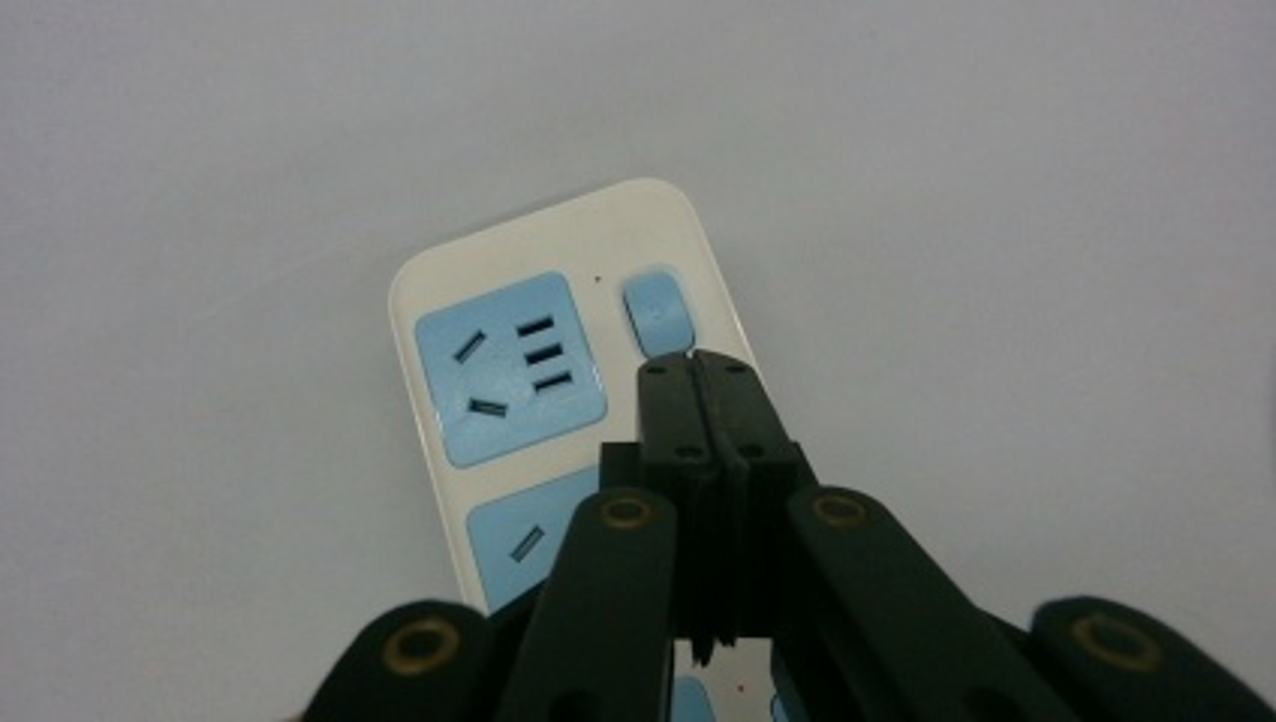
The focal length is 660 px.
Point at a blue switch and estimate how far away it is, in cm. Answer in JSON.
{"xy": [657, 308], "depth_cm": 13.6}
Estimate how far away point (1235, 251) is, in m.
0.163
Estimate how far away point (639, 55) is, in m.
0.185
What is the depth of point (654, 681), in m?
0.049
